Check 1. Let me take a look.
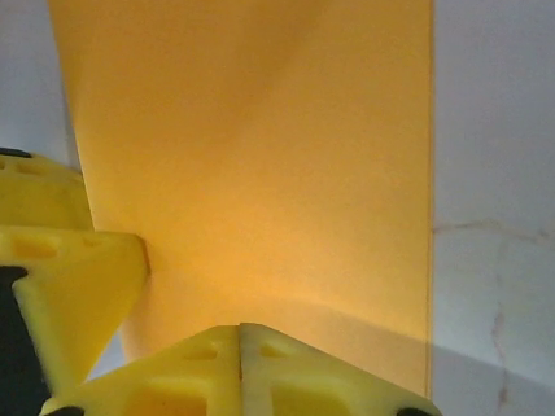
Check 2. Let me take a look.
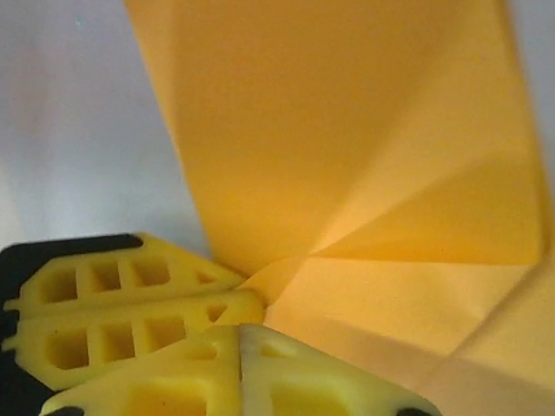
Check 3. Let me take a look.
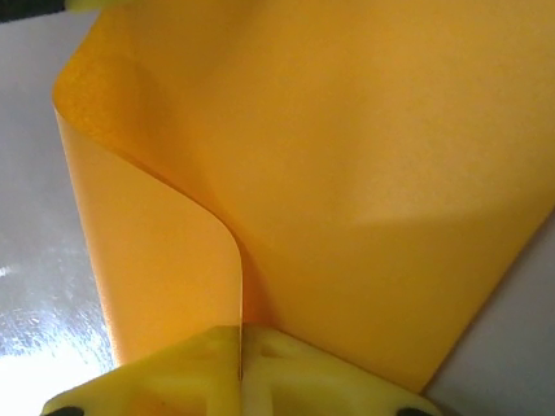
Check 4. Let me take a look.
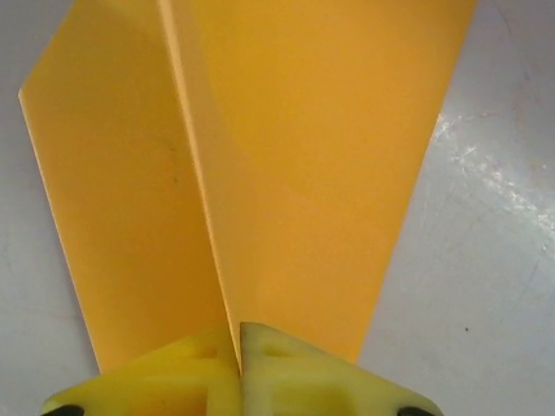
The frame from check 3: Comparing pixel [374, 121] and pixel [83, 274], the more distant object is pixel [83, 274].
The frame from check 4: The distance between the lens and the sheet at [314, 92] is 13 centimeters.
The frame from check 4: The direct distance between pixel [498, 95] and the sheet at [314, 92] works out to 5 centimeters.
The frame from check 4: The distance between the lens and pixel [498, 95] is 13 centimeters.
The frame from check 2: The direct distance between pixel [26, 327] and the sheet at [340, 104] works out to 9 centimeters.
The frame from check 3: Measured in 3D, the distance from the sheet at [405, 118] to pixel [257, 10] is 3 centimeters.
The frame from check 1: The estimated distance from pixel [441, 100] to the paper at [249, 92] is 4 centimeters.
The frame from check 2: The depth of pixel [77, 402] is 7 centimeters.
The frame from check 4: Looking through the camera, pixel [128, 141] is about 12 centimeters away.
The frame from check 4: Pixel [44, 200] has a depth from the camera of 12 centimeters.
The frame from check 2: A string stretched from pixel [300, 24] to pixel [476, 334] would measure 7 centimeters.
